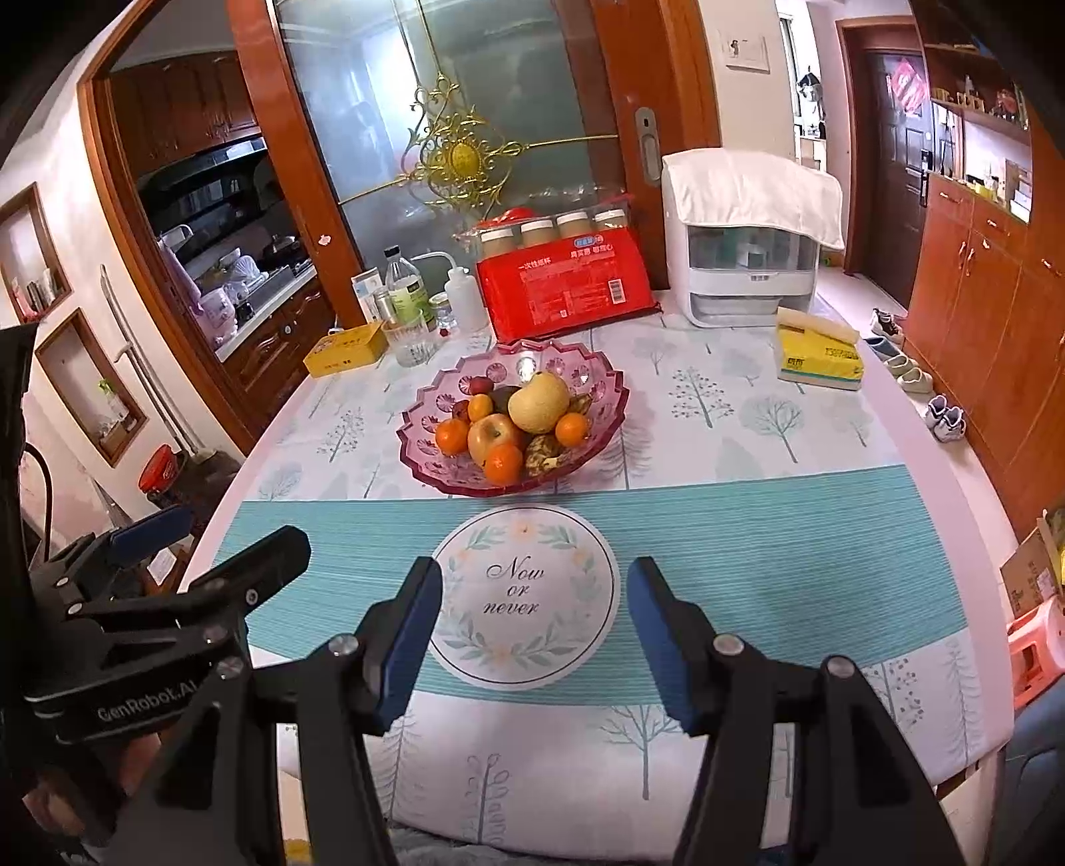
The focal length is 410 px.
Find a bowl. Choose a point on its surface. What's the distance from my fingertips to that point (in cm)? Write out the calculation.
Where the fingertips would meet: pixel (537, 570), depth ≈ 12.9 cm
Bowl: pixel (582, 368), depth ≈ 52.3 cm
Forward = object depth − fingertip depth = 52.3 − 12.9 = 39.4 cm
Right of the fingertips ≈ 6.3 cm
Down from the fingertips ≈ -15.5 cm
Straight-line distance = √(forward² + right² + down²) = √(39.4² + 6.3² + (-15.5)²) = 42.8 cm
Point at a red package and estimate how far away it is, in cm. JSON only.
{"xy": [571, 284], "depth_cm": 63.1}
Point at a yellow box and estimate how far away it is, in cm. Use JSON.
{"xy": [357, 347], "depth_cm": 75.1}
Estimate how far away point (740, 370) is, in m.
0.54
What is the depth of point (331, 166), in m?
0.62
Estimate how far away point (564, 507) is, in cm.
44.0
